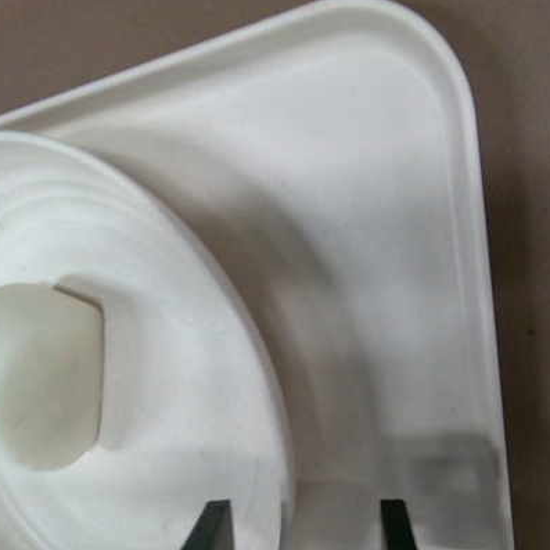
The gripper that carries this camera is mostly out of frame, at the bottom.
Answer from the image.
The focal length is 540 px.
- pre-approach gripper alignment for the bun: Left by 9.1 centimetres, up by 4.6 centimetres.
- claw alignment to the plate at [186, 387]: Left by 4.3 centimetres, up by 3.7 centimetres.
- side shift to align with the tray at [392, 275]: Right by 2.5 centimetres.
- remaining stroke from the jaw tips to the plate: 3.1 centimetres.
